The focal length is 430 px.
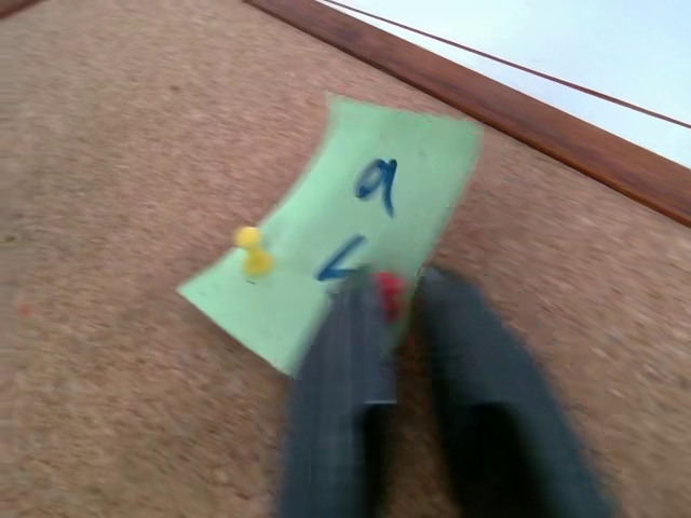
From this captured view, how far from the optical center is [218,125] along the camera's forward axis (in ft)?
0.49

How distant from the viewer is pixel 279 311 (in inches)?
4.26

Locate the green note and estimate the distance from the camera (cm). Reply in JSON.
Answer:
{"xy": [340, 227], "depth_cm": 12.0}

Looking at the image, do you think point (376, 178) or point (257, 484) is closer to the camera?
point (257, 484)

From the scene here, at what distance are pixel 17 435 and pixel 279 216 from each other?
0.273ft

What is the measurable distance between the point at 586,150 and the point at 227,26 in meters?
0.15

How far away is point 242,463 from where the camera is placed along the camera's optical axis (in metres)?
0.09

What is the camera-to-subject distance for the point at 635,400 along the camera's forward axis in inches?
3.65

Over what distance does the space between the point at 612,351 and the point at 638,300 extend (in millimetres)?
17

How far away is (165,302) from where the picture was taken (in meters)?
0.11

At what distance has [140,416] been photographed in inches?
3.86

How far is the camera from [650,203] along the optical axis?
117 mm

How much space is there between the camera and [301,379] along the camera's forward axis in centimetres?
7.0

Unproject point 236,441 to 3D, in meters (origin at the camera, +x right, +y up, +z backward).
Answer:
(-0.023, -0.041, -0.094)

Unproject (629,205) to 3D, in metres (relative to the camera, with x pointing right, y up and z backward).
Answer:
(0.083, 0.015, -0.119)

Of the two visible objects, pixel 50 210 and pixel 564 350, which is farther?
pixel 50 210

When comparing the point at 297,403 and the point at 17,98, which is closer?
the point at 297,403

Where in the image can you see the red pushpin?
(388, 289)

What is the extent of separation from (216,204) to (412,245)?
2.41 inches
